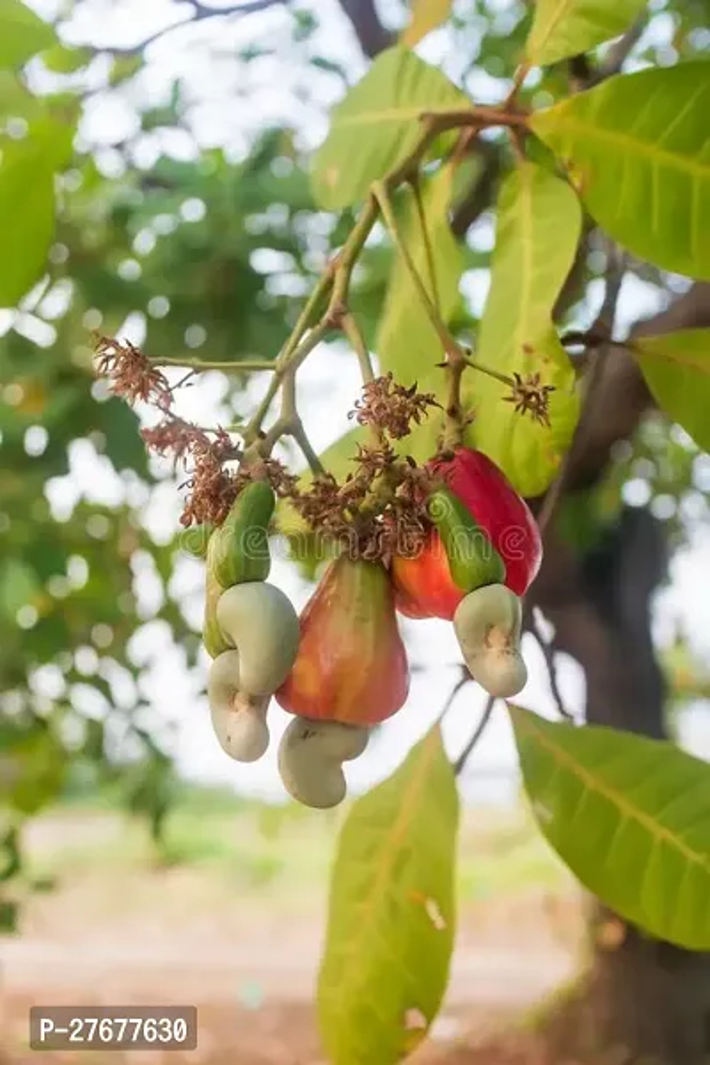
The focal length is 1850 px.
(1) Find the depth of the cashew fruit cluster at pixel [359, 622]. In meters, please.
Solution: Roughly 0.58 m
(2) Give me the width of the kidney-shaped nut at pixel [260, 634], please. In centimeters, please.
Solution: Roughly 2 cm
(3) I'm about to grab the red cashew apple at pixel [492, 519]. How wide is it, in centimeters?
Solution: Roughly 5 cm
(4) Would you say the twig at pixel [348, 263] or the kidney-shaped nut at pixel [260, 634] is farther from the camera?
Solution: The twig
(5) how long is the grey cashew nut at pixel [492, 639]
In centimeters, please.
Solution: Roughly 3 cm
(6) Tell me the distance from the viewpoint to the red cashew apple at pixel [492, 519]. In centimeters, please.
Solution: Roughly 59 cm
